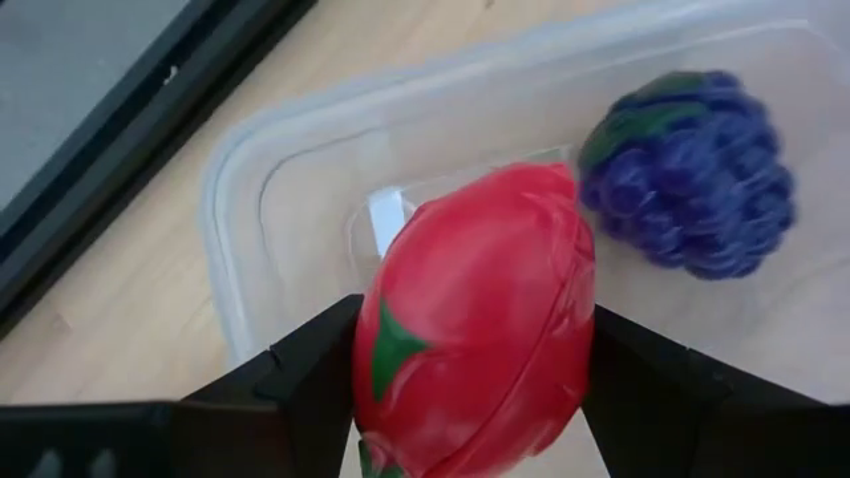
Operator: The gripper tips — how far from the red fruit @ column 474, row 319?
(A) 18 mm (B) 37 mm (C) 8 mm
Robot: (B) 37 mm
